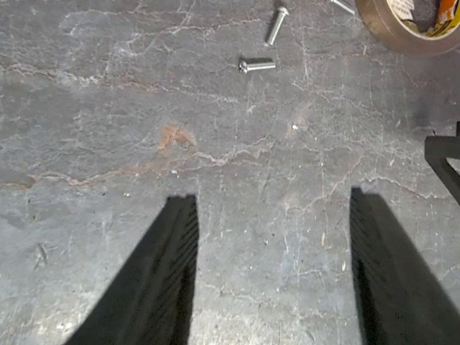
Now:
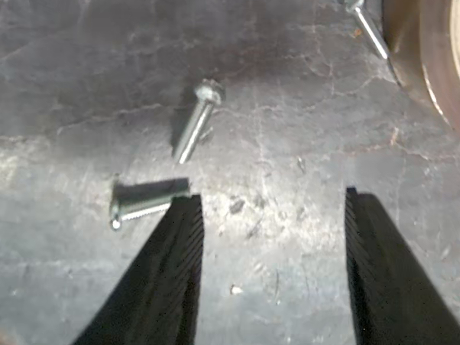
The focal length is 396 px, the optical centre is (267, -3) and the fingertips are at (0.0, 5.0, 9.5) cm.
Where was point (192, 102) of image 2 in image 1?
[276, 15]
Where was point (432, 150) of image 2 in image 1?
[383, 60]
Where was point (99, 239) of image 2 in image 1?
[232, 86]
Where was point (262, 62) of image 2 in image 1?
[302, 5]
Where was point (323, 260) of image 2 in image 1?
[336, 116]
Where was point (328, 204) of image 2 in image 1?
[336, 83]
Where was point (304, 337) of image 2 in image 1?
[329, 164]
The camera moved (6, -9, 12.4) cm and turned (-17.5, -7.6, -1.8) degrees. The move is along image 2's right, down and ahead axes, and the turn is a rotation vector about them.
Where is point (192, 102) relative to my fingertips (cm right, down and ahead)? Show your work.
Match in image 1: (276, 15)
Lens distortion: small
With the camera's turn undone = (276, 15) rotated by (17.5, 7.6, 1.8) degrees = (332, -108)
Parallax in y = -108 - 102 = -210 px
Pixels from centre = -108 - (-3) = -105 px
Depth = (focal length * move down - pixels from centre * move ahead) / parallax = (396 * (-9) - (-105) * 12.4) / (-210) = (-3564 - (-1302)) / (-210) = -2262 / (-210) = 10.8 cm
Right of the camera: about -2.1 cm
Down from the camera: about 2.7 cm
From the fingertips = (right, down, depth) - fingertips = (-2.1, 2.7, 10.8) - (0.0, 5.0, 9.5) = (-2.1, -2.3, 1.3) cm
Between the fingers? no
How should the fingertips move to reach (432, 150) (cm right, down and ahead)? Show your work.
Match in image 1: (383, 60)
Lens distortion: small
With the camera's turn undone = (383, 60) rotated by (17.5, 7.6, 1.8) degrees = (442, -57)
Parallax in y = -57 - 150 = -207 px
Pixels from centre = -57 - (-3) = -54 px
Depth = (focal length * move down - pixels from centre * move ahead) / parallax = (396 * (-9) - (-54) * 12.4) / (-207) = (-3564 - (-669.6)) / (-207) = -2894.4 / (-207) = 14.0 cm
Right of the camera: about 5.8 cm
Down from the camera: about 5.1 cm
From the fingertips = (right, down, depth) - fingertips = (5.8, 5.1, 14.0) - (0.0, 5.0, 9.5) = (5.8, 0.1, 4.5) cm
Between the fingers? no
